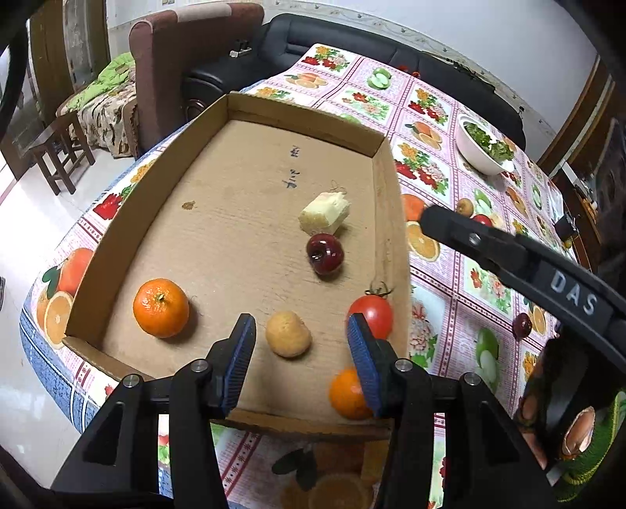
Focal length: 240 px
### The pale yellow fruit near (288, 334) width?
Around 2.5 centimetres across.

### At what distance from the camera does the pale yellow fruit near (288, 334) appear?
13.2 centimetres or so.

